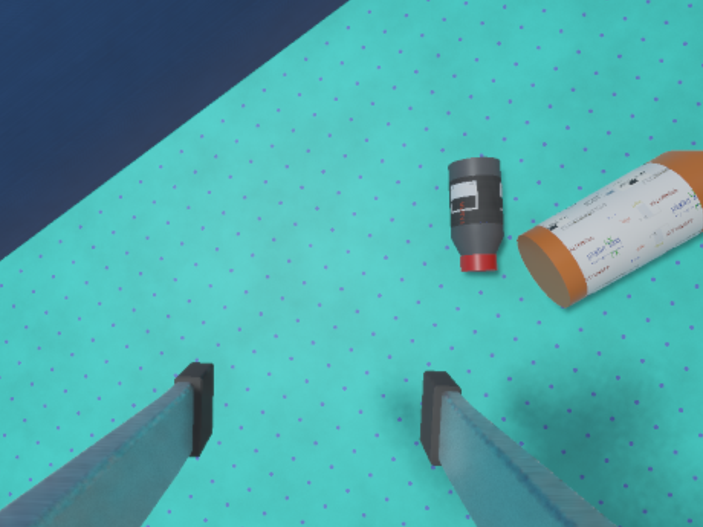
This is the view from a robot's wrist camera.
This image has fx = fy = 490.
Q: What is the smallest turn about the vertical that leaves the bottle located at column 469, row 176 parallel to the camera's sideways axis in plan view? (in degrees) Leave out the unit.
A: 88
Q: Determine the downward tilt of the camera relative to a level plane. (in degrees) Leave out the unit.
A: 85
